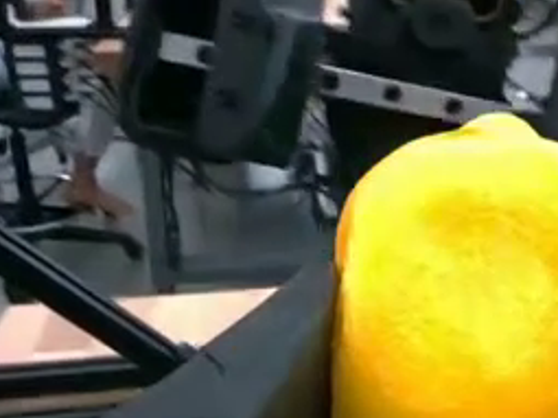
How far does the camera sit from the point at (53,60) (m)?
2.20
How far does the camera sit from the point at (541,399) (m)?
0.08
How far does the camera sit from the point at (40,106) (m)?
2.29
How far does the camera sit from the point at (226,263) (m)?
2.31
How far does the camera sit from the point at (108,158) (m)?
3.04
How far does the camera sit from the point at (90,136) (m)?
2.65
